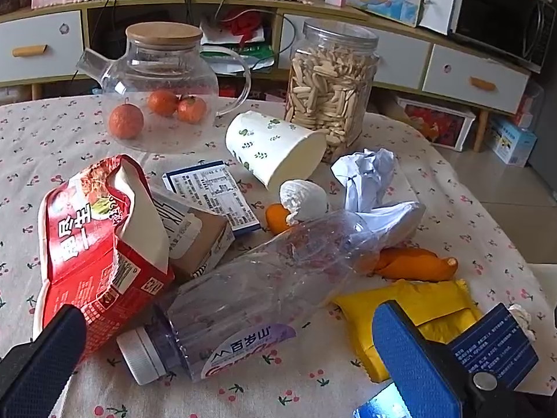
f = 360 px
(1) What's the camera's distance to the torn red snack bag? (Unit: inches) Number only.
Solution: 7.1
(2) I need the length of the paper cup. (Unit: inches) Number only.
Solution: 3.8
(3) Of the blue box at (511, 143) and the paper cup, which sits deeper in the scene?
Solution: blue box
